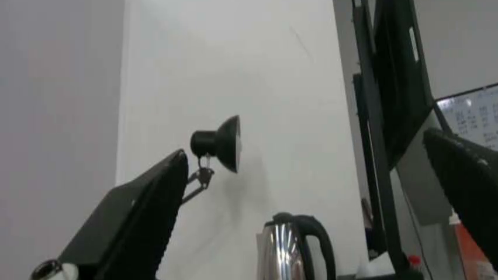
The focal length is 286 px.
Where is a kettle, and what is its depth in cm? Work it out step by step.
Position in the image: (291, 272)
Edge pixels: (257, 271), (334, 270)
Apparent span = √((334 − 257)² + (271 − 270)²) = 77 px
Actual span ≈ 19.9 cm
Depth = focal length × actual span ÷ apparent span = 286 × 19.9 ÷ 77 = 73.9 cm
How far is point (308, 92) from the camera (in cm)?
85.7
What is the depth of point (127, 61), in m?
1.032
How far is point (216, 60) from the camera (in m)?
0.948
